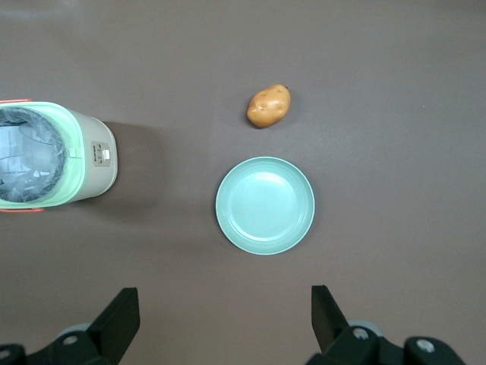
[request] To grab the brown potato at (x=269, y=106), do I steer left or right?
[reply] right
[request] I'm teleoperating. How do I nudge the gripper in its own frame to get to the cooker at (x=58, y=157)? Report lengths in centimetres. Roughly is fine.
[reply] left: 27cm, up: 6cm, forward: 28cm
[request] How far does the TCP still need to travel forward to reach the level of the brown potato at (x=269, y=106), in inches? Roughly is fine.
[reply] 16in
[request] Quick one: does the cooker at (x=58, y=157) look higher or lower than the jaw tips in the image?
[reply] higher
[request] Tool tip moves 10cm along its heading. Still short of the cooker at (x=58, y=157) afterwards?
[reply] yes
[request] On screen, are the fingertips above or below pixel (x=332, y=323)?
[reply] above
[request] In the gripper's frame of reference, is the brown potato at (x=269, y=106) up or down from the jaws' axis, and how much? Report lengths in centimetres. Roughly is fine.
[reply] up: 15cm
